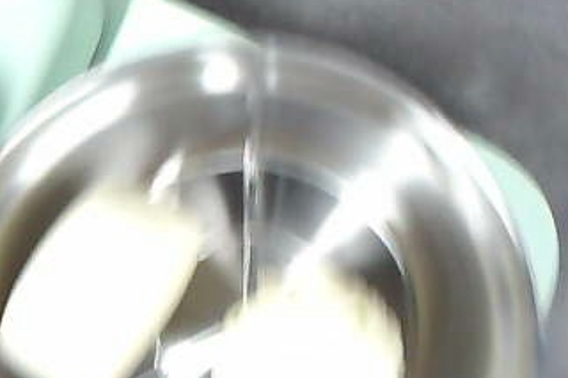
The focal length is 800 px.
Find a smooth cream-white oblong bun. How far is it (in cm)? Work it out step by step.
Pixel: (98, 290)
Opposite edges: (33, 250), (158, 331)
Span in the image = √((158 - 33)² + (331 - 250)²) = 149 px
Real span ≈ 4.1 cm
Distance from the camera = focal length × real span / span in the image = 800 × 4.1 / 149 = 22.0 cm
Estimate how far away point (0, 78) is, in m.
0.252
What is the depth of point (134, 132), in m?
0.214
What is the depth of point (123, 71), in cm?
20.4
